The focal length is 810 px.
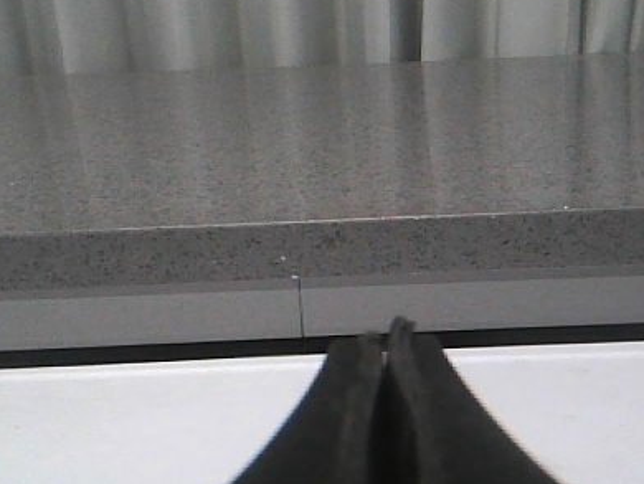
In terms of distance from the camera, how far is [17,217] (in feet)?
1.87

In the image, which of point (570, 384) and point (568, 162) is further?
point (568, 162)

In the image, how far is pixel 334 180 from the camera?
0.60m

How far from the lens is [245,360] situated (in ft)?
1.82

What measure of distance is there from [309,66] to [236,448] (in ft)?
2.43

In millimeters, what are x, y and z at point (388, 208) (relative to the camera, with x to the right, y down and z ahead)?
(44, -22, 529)

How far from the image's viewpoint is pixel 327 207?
542 millimetres

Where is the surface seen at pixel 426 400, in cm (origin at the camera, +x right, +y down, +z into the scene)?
(1.3, 1.9, 9.8)

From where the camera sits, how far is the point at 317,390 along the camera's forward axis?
4.04 inches

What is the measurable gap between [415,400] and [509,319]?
0.47m

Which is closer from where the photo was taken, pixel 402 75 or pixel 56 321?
pixel 56 321

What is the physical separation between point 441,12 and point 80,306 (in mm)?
699

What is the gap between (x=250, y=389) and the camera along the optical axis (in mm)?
521

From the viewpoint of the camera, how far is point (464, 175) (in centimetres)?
58.8

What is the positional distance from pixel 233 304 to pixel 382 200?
0.12 metres

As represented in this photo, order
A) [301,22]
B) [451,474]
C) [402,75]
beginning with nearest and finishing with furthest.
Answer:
[451,474], [402,75], [301,22]

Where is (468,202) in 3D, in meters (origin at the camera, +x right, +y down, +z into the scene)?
(0.097, -0.026, 0.531)

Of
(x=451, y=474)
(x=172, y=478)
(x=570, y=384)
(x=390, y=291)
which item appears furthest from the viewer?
(x=390, y=291)

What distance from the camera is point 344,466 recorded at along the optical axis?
3.27 inches

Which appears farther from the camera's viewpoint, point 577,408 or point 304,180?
point 304,180

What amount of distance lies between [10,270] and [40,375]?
7.4cm

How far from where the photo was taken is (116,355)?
1.893 ft

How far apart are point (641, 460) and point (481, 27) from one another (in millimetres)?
797
